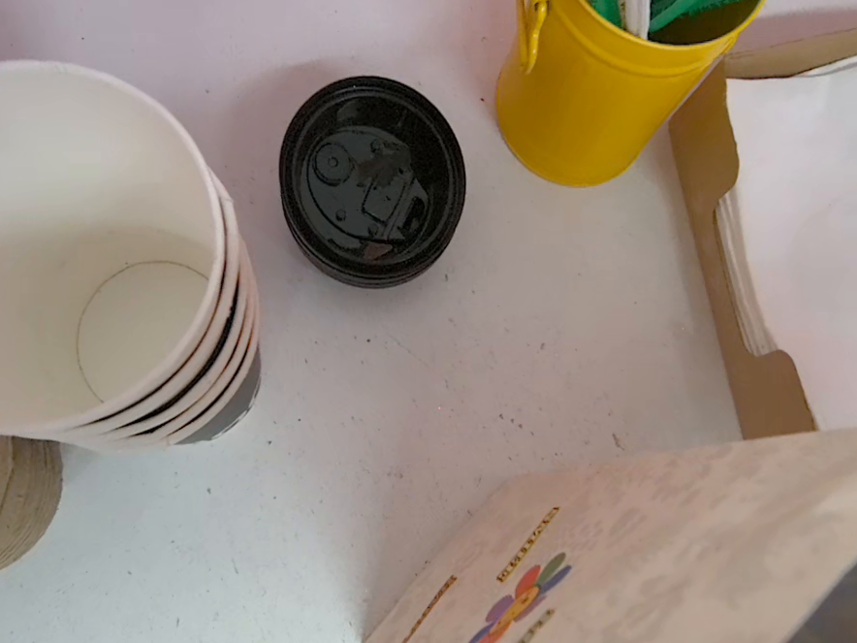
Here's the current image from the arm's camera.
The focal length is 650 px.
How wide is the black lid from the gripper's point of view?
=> about 90 millimeters
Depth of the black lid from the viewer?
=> about 330 millimeters
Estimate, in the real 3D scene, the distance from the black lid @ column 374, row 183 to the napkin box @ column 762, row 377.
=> about 220 millimeters
